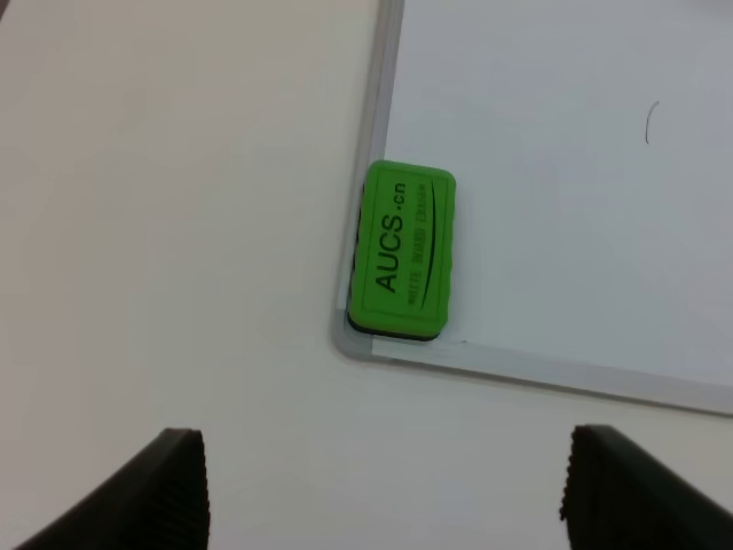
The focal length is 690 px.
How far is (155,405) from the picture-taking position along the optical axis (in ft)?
1.227

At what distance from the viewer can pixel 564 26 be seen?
513mm

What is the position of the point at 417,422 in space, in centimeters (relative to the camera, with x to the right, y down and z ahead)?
(2.5, 8.0, 39.1)

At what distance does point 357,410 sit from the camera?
0.388 m

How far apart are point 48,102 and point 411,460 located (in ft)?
1.003

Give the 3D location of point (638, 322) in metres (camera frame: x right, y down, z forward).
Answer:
(0.165, 0.027, 0.435)

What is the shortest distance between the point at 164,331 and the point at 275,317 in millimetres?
62

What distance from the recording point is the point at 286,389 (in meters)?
0.387

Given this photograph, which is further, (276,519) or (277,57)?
(277,57)

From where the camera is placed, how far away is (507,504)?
381 mm

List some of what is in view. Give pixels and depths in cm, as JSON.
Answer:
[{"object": "eraser", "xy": [402, 250], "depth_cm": 40.3}]

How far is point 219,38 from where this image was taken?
0.464m

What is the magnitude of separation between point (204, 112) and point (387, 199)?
0.132 meters

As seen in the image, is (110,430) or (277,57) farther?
(277,57)

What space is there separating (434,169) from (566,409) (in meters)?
0.164

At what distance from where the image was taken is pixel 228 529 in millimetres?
354

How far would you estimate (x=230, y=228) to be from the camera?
0.418 m
